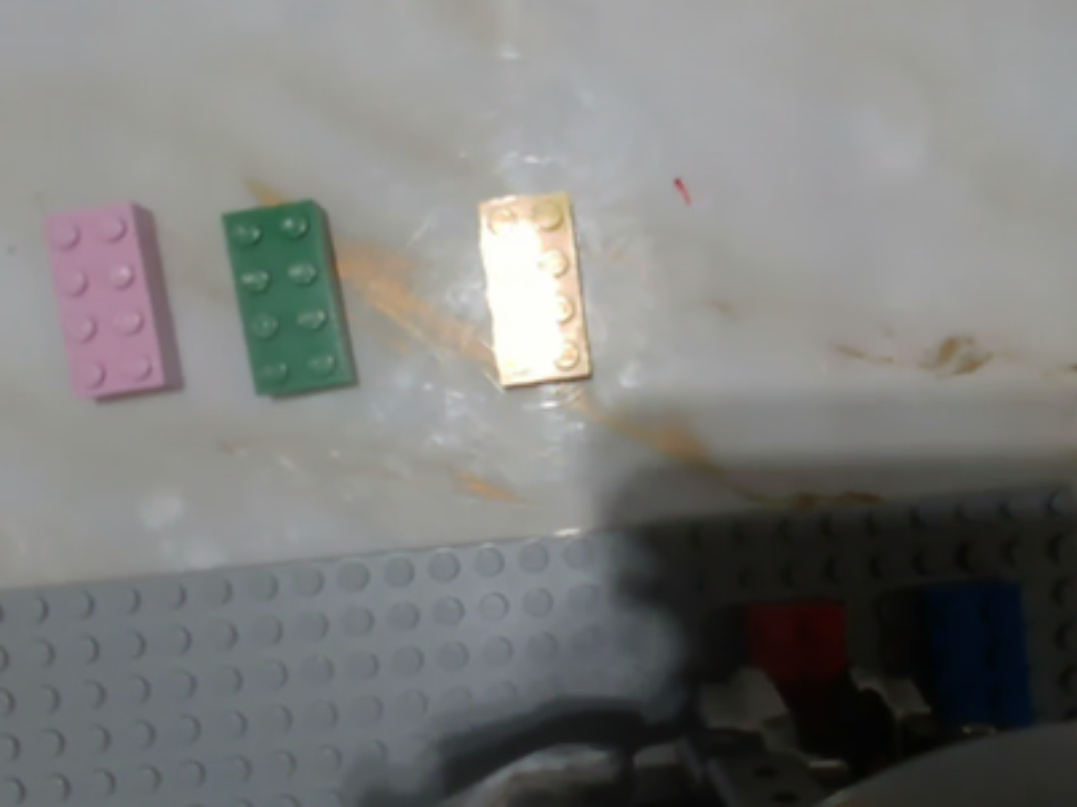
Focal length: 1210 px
What would you say the width of the pink brick at (x=105, y=257) is, in cm? Round it.
Answer:
A gripper closing on the pink brick at (x=105, y=257) needs an opening of about 2cm.
Whats the length of the green brick at (x=276, y=233)
I need it in cm. Round it.
Answer:
Lengthwise, the green brick at (x=276, y=233) comes in at around 3cm.
Estimate the real-world distance between the green brick at (x=276, y=233) and the blue block at (x=971, y=613). I need it in cm. Round it.
Answer:
The estimated distance from the blue block at (x=971, y=613) to the green brick at (x=276, y=233) is 14cm.
Could you estimate how far the blue block is from the camera, in cm? Round it.
Answer:
The camera sees the blue block at a depth of 21cm.
Okay, and how long is the pink brick at (x=105, y=257), in cm? Round it.
Answer:
The physical length of the pink brick at (x=105, y=257) comes to roughly 3cm.
